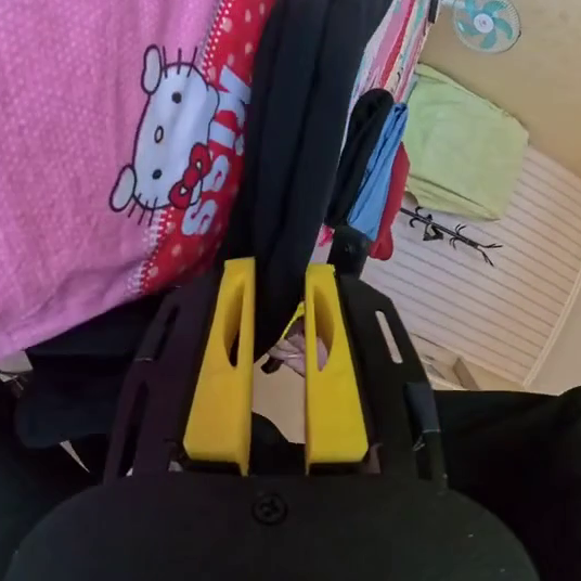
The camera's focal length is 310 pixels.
Question: between the surface at column 211, row 421 and the surface at column 214, row 243 which is further from camera
Answer: The surface at column 214, row 243

Question: what's the real distance the surface at column 214, row 410 to the surface at column 349, row 420
[millimeters] A rough figure will do. Write numbers in words.
Answer: Thirty-three millimetres

Question: Please verify whether the lens is less than 30 millimetres from the surface at column 379, row 420. Answer yes or no.
Answer: No

